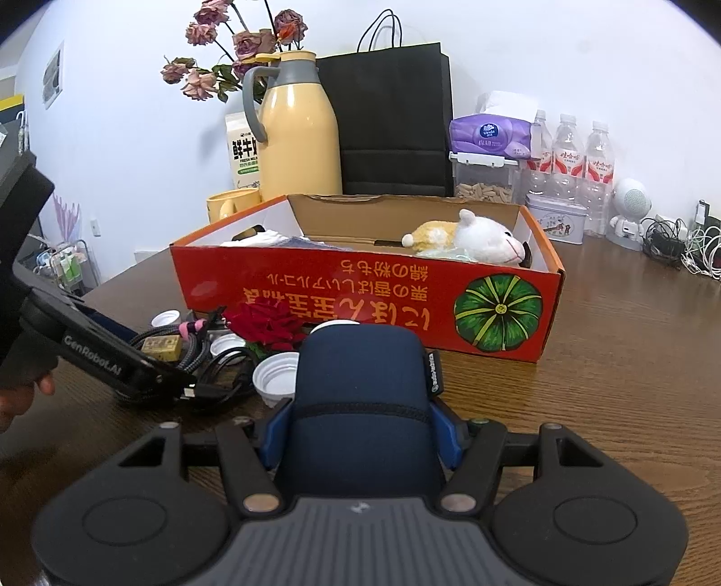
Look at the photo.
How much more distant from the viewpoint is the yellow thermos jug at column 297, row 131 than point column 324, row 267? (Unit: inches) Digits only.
8.2
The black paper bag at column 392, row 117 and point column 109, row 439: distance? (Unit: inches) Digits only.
23.2
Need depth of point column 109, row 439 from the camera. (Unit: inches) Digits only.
6.6
